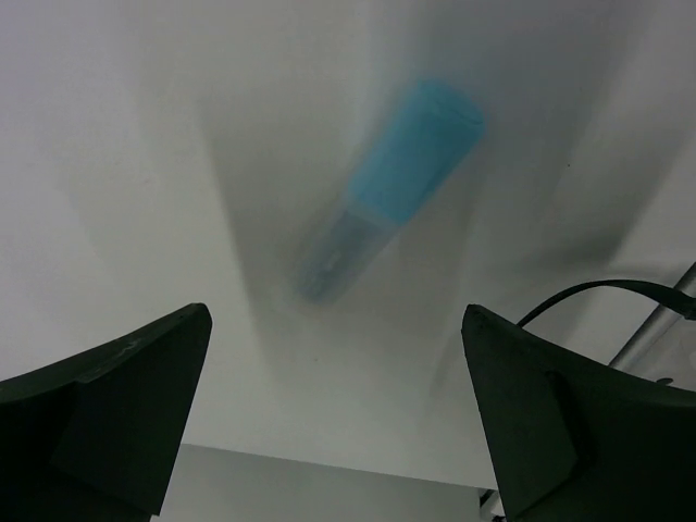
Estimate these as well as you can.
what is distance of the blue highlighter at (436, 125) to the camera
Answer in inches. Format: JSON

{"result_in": 4.8}

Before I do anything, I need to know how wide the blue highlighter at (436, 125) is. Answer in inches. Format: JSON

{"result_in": 1.0}

